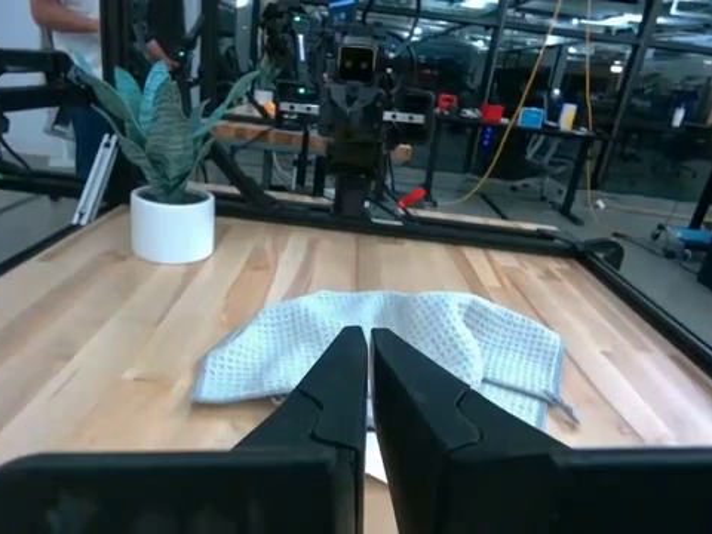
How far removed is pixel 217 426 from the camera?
33.6cm

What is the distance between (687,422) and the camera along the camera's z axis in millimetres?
424

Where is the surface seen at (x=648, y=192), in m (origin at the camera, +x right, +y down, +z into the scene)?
(2.605, -0.668, 4.416)

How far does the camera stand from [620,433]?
395mm

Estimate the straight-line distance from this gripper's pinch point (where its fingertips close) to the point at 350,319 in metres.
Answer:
0.36

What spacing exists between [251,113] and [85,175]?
1215mm

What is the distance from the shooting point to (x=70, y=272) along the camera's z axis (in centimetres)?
51.1

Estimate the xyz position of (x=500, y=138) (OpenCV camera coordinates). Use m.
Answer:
(1.275, -1.137, 4.350)

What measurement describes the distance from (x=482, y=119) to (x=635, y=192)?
162.8 centimetres

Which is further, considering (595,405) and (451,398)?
(595,405)

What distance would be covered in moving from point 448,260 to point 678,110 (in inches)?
171.30

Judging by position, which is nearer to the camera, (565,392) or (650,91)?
(565,392)

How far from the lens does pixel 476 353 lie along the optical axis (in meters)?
0.43

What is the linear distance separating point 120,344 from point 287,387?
15.8 centimetres

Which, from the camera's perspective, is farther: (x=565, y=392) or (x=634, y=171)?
(x=634, y=171)

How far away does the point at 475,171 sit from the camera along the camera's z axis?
177.31 inches

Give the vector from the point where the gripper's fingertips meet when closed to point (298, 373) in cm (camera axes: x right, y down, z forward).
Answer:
(-5.1, 6.6, 27.3)

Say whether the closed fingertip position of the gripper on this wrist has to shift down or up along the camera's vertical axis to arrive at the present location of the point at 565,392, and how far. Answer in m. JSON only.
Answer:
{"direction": "down", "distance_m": 0.093}

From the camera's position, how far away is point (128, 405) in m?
0.34

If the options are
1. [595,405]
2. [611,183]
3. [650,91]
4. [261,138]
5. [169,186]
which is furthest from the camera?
[611,183]

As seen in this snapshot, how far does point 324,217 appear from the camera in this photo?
0.76 meters

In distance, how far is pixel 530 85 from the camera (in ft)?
13.11

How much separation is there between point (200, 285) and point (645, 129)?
4634 millimetres

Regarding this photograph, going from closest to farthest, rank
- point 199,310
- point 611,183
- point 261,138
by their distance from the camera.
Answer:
point 199,310
point 261,138
point 611,183

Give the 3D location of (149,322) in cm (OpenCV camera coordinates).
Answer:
(-19.4, 5.2, 44.4)

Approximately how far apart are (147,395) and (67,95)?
666 mm

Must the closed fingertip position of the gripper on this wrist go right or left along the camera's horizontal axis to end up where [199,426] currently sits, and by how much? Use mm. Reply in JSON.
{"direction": "left", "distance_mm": 115}
